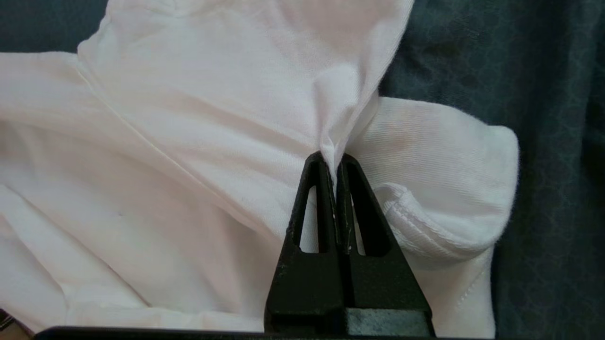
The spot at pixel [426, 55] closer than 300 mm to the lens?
Yes.
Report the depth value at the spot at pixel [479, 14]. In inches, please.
4.8 in.
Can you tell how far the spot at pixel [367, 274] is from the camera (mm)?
76 mm.
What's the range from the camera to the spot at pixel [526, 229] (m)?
0.104 m.
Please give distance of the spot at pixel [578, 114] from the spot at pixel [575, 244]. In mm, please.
45 mm.
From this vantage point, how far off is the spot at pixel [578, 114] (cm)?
10.2 cm.
